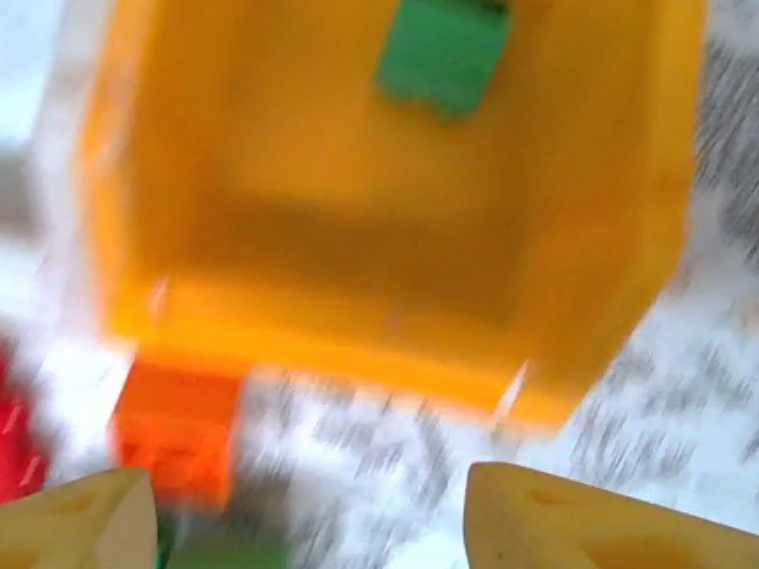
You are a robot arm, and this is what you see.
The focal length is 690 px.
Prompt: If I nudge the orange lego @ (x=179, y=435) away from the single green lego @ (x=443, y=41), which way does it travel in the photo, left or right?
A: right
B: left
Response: B

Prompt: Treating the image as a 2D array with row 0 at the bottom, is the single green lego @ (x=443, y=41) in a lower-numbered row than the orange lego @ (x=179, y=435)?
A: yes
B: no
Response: B

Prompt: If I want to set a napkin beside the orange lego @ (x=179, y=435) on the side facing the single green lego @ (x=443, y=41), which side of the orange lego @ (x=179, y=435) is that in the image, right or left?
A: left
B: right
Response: B

